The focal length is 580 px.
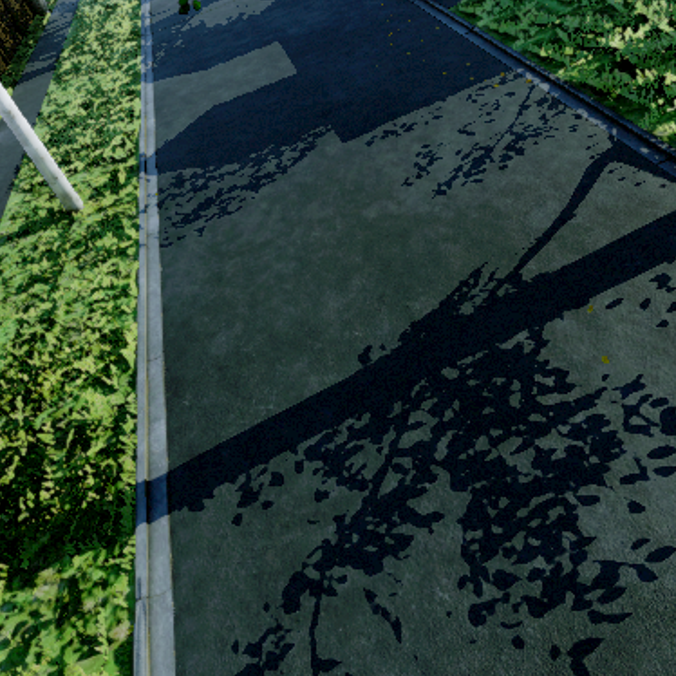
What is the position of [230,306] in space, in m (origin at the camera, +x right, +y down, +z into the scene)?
(-1.40, -0.45, 7.44)

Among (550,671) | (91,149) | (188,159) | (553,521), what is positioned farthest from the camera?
(91,149)

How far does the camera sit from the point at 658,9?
9.20m

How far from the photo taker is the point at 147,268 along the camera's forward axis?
8501 mm

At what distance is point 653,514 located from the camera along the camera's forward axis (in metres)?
4.71

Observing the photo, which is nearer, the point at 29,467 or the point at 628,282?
the point at 628,282

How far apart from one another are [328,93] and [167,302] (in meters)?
5.57

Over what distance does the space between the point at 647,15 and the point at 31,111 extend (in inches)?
561

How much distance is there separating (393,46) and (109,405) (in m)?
9.06

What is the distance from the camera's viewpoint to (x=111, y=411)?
22.0ft

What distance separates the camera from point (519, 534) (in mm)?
4863

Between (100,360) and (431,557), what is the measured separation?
4732 millimetres

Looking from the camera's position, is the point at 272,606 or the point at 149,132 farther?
the point at 149,132

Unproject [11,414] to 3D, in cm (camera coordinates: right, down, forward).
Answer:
(-389, 87, 692)

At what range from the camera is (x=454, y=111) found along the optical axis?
29.8 feet

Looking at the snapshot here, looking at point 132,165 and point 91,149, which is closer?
point 132,165

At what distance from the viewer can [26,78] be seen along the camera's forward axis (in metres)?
16.4

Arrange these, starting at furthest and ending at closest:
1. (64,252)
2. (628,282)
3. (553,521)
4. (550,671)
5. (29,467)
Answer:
1. (64,252)
2. (29,467)
3. (628,282)
4. (553,521)
5. (550,671)

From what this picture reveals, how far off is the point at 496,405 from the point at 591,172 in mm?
3684

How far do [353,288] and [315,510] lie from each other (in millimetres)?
2720

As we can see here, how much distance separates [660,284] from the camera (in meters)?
5.98

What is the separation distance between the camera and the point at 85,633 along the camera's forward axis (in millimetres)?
5188

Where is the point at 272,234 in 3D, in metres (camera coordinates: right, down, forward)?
(-0.97, -1.54, 8.21)
